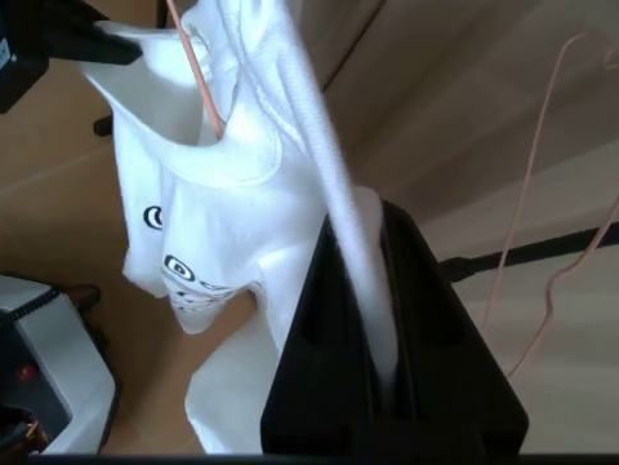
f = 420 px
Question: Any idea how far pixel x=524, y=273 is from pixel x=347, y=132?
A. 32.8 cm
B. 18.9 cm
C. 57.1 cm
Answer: C

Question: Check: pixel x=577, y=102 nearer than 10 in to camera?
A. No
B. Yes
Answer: A

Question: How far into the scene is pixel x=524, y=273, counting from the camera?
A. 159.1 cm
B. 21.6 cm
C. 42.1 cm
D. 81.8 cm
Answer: D

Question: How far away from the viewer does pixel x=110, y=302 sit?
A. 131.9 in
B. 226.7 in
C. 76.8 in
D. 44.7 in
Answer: D

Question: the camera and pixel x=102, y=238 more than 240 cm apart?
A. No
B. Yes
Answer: A

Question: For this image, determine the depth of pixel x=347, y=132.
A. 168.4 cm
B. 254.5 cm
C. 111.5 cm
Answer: C

